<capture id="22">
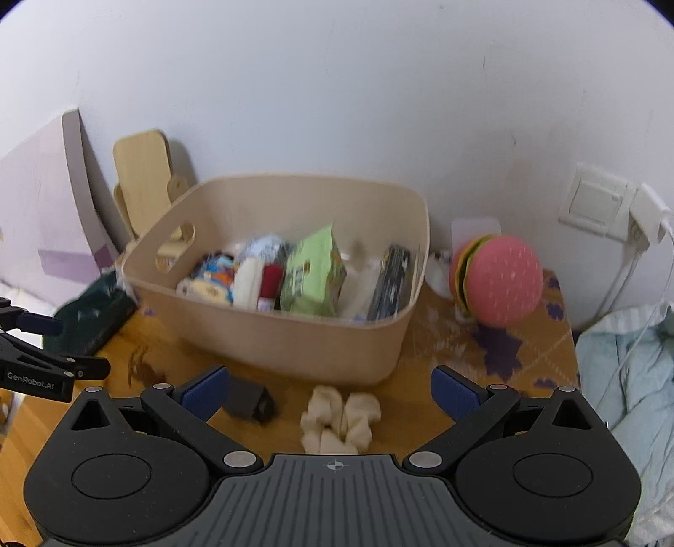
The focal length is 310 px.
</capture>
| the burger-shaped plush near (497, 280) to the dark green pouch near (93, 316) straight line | 431 millimeters |
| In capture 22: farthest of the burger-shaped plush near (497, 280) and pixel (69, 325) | pixel (69, 325) |
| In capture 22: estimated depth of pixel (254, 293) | 269 millimeters |
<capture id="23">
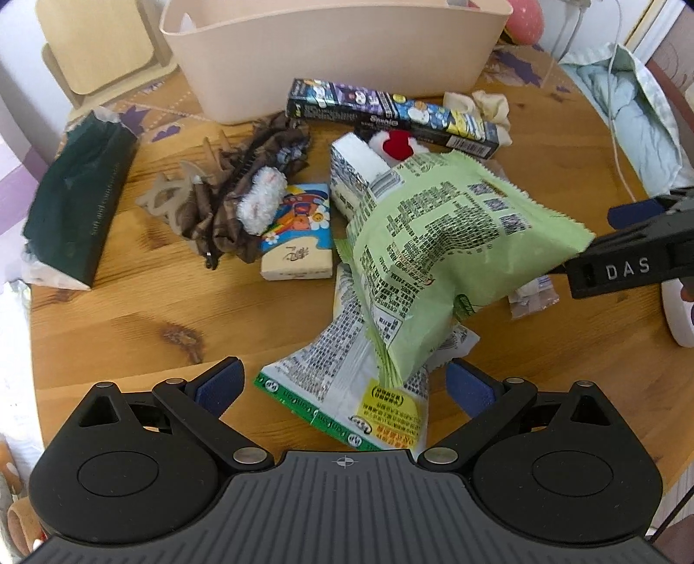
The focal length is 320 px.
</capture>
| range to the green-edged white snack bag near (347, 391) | 170 millimeters |
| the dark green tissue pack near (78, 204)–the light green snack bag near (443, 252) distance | 280 millimeters |
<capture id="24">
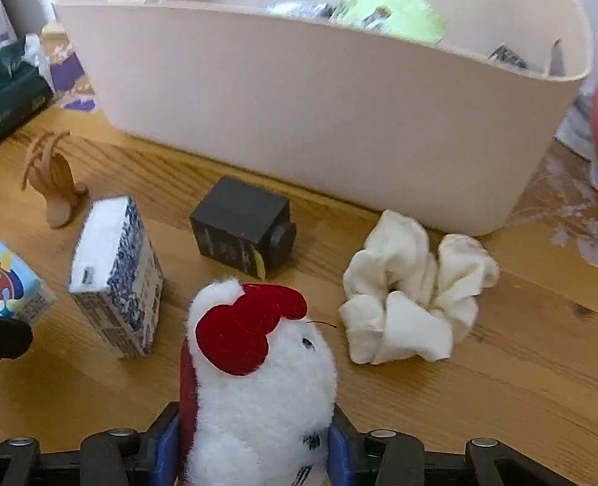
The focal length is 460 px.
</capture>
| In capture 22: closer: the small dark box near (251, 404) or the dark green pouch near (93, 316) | the small dark box |
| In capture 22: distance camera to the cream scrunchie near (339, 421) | 240 millimeters |
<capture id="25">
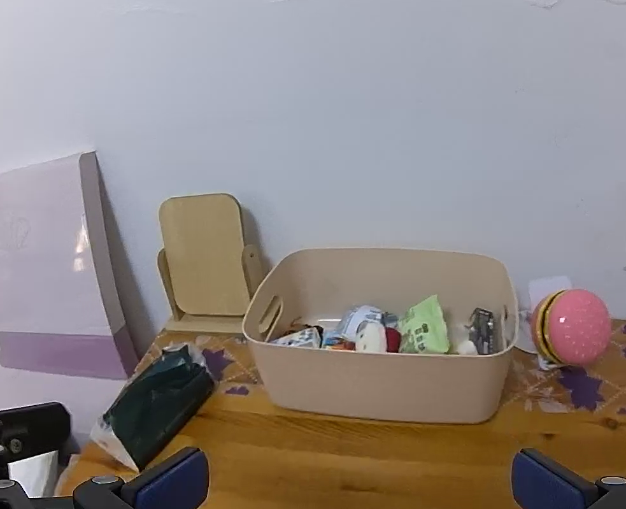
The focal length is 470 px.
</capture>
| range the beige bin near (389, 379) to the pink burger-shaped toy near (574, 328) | 224 millimeters |
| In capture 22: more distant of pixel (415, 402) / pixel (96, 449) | pixel (415, 402) |
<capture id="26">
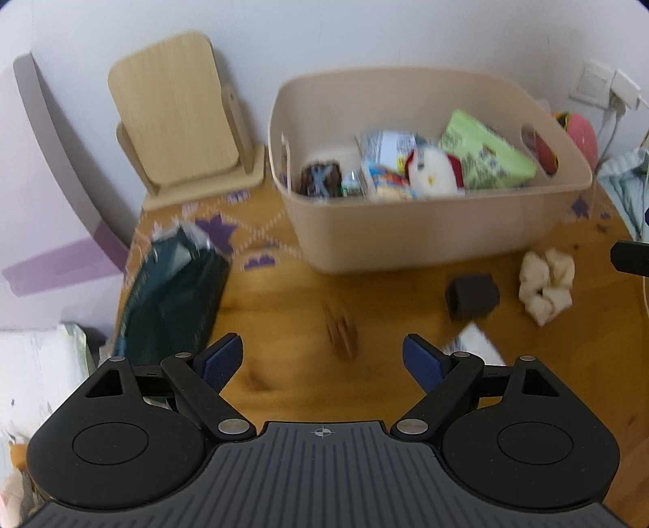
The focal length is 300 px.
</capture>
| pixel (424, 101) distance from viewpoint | 331 millimeters |
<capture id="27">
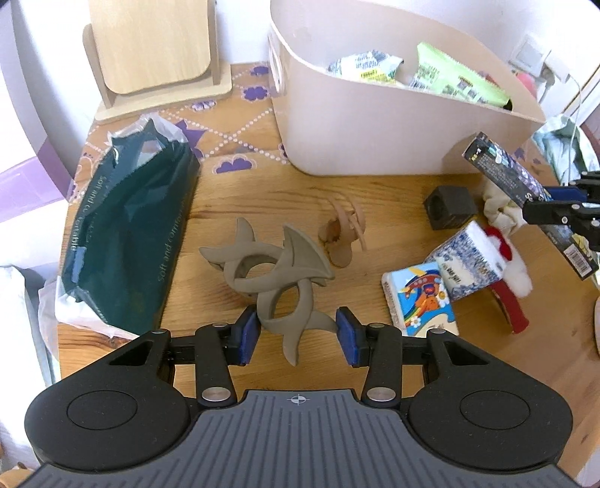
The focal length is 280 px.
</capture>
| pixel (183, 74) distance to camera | 264 millimeters |
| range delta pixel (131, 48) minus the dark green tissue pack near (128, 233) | 35 millimeters |
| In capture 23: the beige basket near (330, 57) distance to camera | 202 millimeters |
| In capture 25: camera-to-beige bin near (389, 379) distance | 462 millimeters |
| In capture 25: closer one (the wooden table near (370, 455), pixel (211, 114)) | the wooden table near (370, 455) |
